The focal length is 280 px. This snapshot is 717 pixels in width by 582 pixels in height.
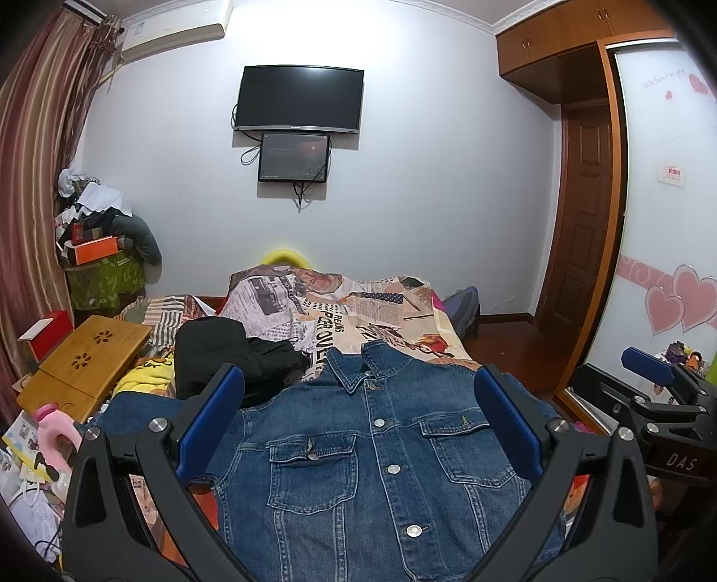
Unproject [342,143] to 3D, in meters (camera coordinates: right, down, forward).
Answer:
(-0.100, -0.851, 1.459)

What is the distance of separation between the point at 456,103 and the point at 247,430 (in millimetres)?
2024

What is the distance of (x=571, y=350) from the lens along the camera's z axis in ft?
5.350

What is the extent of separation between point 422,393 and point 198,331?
50.6cm

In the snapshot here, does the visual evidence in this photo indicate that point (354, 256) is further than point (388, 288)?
Yes

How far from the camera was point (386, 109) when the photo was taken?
1.422 metres

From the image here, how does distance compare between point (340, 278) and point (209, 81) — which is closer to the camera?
point (340, 278)

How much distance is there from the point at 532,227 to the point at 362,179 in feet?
4.782

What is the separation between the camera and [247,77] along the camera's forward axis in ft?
3.723

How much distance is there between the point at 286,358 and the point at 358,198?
1.273 metres

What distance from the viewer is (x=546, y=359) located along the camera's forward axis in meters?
1.580

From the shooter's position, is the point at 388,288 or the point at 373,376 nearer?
the point at 373,376

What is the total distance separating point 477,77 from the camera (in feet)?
4.631

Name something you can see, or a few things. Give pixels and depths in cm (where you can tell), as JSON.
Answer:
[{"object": "low bamboo lap desk", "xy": [85, 362]}, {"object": "bedspread printed like newspaper pages", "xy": [381, 309], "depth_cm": 92.7}, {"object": "crumpled black garment", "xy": [233, 358]}]

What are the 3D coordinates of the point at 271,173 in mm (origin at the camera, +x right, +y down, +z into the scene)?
(-484, -636, 1373)

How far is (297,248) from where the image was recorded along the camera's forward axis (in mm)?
1629

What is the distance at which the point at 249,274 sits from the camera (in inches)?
34.18

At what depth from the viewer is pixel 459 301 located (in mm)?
1681
